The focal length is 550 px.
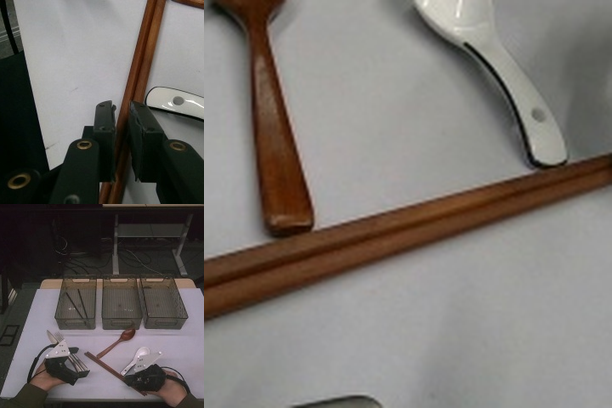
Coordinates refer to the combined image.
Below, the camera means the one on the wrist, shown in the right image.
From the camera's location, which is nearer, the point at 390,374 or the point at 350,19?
the point at 390,374

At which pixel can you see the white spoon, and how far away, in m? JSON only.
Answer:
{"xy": [463, 11], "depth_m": 0.265}

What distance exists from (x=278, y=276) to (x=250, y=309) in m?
0.012

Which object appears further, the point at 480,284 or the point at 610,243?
the point at 610,243

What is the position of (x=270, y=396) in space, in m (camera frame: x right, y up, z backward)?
(-0.034, -0.048, -0.128)

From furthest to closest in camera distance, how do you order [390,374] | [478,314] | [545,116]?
[545,116], [478,314], [390,374]

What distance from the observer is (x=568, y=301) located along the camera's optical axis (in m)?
0.176

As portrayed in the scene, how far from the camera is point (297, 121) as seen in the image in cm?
20.1

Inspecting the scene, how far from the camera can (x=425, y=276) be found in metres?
0.167

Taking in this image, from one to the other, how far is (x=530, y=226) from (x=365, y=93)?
0.084 meters

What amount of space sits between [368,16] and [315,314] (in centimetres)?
16.9

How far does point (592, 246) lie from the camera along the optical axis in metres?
0.196

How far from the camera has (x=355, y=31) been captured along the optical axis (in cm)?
25.4

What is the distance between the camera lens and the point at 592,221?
0.204 metres

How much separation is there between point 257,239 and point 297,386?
49 mm

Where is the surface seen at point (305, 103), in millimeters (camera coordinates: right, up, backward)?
(-40, 39, -210)

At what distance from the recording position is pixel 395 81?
23.5 centimetres

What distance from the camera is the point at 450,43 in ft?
0.871
